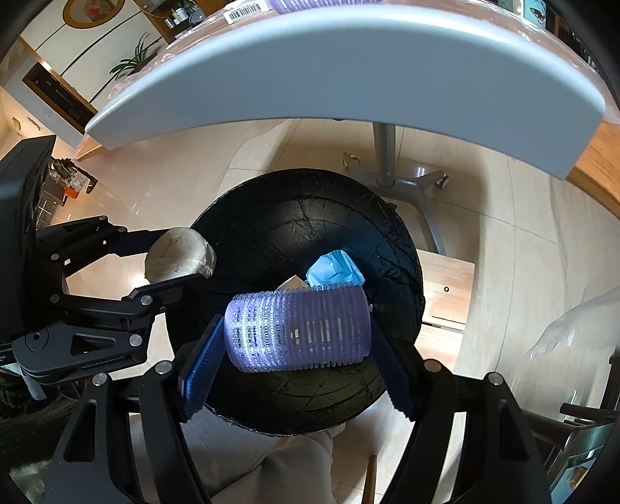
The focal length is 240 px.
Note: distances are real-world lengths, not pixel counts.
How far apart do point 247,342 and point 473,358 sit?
86.5 cm

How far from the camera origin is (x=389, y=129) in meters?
0.491

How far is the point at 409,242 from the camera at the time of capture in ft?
0.524

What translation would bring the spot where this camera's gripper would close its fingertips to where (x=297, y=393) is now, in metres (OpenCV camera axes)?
(-0.002, 0.103, 0.095)

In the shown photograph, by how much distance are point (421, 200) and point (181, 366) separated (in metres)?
0.841

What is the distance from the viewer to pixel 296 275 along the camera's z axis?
348 millimetres

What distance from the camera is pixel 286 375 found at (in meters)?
0.274

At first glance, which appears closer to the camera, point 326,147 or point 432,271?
point 432,271

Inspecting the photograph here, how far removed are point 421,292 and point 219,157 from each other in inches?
23.74

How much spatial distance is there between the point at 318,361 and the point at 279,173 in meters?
0.174

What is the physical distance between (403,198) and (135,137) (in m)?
0.825

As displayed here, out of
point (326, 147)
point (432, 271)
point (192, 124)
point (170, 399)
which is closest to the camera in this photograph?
point (170, 399)

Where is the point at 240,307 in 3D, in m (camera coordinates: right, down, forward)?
(-0.029, 0.023, 0.115)

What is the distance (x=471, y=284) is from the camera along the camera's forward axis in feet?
1.075

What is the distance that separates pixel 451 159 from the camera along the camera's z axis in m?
0.855

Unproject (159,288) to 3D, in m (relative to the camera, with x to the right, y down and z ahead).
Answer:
(-0.084, 0.016, 0.126)

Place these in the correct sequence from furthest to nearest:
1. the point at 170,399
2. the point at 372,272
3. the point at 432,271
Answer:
the point at 432,271, the point at 372,272, the point at 170,399

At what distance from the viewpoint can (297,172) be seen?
8.29 inches

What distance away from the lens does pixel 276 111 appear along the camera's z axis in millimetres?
72

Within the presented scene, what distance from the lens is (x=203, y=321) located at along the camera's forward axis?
24.6cm

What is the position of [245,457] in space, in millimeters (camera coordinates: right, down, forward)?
(-69, 259, 230)

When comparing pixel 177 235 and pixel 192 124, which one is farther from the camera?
pixel 177 235

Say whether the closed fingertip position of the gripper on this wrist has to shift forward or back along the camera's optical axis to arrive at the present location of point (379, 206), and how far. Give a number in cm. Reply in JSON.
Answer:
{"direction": "forward", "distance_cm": 5.3}

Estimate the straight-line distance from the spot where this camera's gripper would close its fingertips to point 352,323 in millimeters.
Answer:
37

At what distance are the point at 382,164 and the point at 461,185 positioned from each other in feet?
1.591

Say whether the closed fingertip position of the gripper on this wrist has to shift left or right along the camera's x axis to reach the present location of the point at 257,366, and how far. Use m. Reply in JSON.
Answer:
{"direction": "left", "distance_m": 0.021}

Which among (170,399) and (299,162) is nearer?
(170,399)
